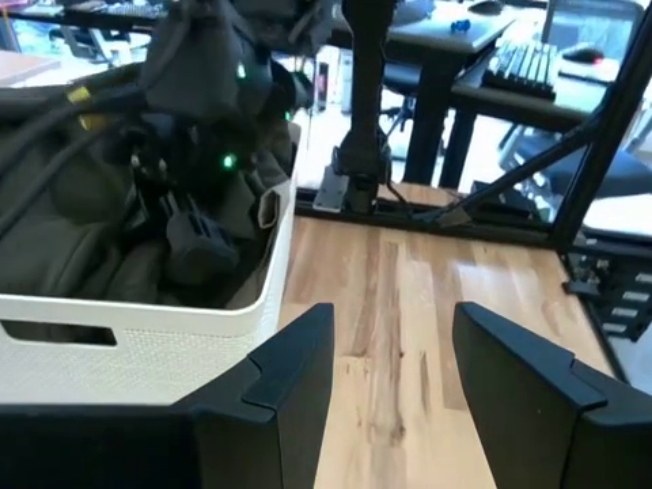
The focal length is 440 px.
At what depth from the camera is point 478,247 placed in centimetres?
78.5

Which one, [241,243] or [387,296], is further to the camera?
[387,296]

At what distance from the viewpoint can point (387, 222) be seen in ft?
2.66

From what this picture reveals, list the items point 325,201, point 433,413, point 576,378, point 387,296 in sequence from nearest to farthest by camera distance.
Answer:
point 576,378 → point 433,413 → point 387,296 → point 325,201

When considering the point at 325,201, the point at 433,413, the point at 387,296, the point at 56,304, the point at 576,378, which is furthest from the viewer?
the point at 325,201

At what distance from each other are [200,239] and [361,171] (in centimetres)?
46.0

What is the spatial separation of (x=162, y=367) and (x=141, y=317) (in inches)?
2.40

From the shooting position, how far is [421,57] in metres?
0.98

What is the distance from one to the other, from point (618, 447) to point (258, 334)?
0.990ft

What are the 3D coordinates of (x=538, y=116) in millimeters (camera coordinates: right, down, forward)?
(459, -277, 927)

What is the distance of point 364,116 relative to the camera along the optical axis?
2.186 ft

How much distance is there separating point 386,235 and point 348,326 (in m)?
0.24

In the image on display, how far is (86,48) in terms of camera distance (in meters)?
2.94

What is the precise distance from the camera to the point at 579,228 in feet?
2.48

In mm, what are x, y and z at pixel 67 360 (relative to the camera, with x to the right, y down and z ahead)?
(-199, 90, 345)

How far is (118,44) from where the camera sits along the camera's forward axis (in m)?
2.98

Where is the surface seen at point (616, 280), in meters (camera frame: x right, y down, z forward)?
(0.544, 0.067, 0.794)

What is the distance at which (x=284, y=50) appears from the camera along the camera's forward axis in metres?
0.32

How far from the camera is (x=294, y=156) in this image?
45.8 centimetres

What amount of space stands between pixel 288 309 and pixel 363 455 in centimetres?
23.5

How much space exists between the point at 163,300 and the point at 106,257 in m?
0.05

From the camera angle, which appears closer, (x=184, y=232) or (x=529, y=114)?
(x=184, y=232)

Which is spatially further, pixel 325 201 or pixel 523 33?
pixel 523 33
